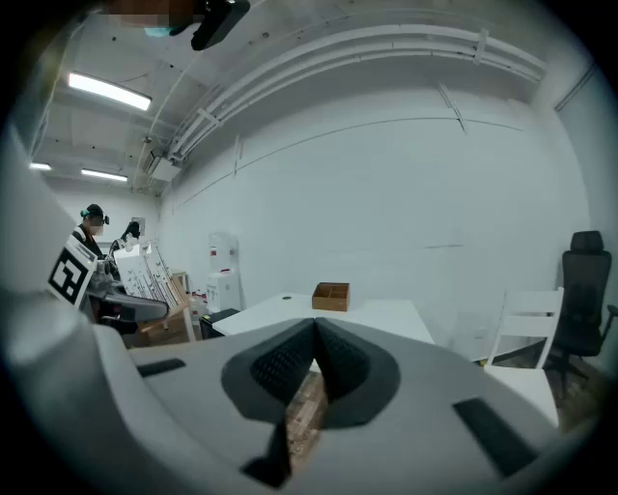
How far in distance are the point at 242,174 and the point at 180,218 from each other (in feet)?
7.29

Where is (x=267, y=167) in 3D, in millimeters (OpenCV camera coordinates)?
(-479, -876, 1463)

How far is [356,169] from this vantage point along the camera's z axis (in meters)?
1.08

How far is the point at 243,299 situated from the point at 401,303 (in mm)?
1613

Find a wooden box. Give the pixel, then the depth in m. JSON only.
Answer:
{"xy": [330, 295], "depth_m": 0.794}

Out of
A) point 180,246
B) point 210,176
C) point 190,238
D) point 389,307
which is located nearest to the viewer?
point 389,307

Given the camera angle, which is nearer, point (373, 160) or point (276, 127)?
point (373, 160)

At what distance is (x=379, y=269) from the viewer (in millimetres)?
1014

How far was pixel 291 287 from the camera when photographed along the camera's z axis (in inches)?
52.16

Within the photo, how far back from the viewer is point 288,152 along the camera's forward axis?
135.9cm

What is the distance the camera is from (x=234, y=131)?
1.82 meters

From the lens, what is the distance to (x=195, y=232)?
215.2 centimetres

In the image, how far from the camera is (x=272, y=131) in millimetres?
1467

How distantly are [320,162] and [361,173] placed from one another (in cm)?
39.4

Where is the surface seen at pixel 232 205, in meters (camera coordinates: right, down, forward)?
(-1.012, -0.533, 1.701)

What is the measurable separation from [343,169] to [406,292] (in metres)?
1.08

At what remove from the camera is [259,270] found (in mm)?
1491
